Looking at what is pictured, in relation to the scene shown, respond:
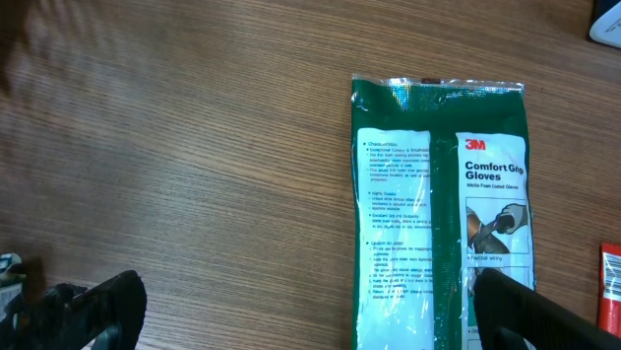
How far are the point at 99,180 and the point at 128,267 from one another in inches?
2.57

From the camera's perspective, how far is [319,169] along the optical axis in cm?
23.7

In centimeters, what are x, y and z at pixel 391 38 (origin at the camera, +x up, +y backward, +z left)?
(10.8, -25.3, -6.4)

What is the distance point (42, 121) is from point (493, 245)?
334 mm

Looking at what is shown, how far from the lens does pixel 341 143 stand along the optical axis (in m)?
0.24

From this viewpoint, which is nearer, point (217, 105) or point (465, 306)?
point (465, 306)

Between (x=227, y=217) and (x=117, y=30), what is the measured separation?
167mm

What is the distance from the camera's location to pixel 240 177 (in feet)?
0.77

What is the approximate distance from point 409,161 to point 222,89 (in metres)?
0.15

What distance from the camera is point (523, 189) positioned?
0.23 meters

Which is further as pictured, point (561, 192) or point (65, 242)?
point (561, 192)

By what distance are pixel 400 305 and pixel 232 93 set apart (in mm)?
192

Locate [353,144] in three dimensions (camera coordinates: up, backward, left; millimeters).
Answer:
(22, -233, -32)

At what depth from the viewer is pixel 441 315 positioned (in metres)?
0.21

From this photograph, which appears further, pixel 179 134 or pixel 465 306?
pixel 179 134

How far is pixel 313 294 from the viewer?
22.5 cm

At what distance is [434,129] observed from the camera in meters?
0.23

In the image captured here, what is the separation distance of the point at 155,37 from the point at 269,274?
0.647 feet

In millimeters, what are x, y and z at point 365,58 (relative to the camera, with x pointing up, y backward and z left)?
(91, -250, -43)

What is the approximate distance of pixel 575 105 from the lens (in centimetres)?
25.3

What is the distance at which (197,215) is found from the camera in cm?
22.8
